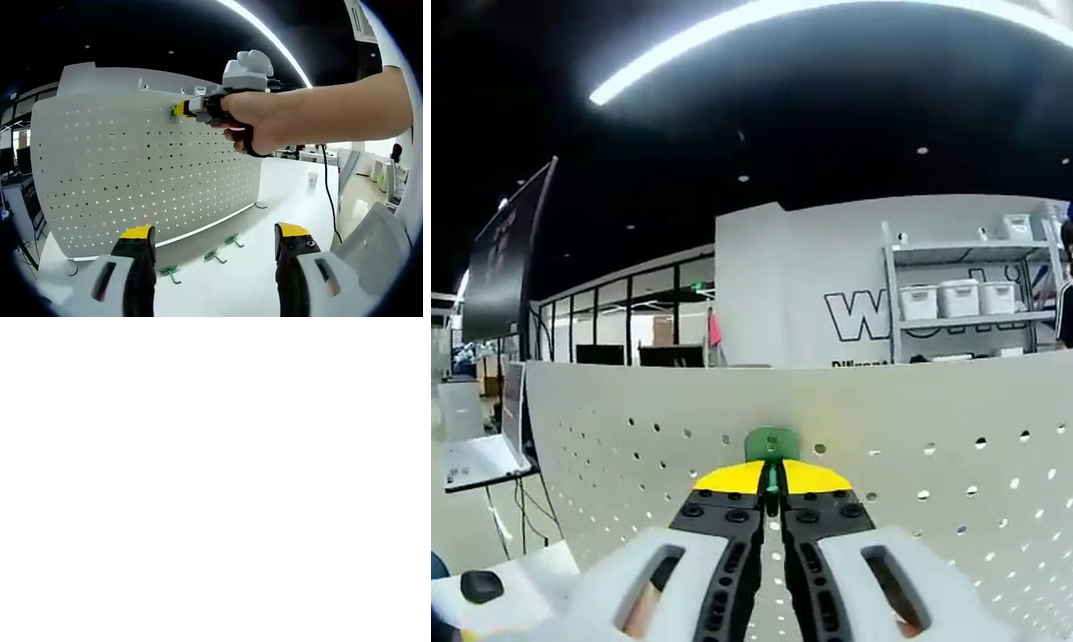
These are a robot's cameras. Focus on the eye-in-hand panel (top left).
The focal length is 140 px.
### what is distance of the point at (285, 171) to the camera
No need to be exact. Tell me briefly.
It's about 114 centimetres away.

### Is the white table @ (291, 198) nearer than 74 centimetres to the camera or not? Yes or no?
Yes

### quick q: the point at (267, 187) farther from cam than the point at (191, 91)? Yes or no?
No

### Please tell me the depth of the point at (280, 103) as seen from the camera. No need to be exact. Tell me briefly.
It's roughly 12 centimetres from the lens.

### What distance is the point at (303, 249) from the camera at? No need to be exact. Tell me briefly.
6 centimetres or so.

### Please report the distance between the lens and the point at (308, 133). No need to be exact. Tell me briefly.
The depth is 11 centimetres.

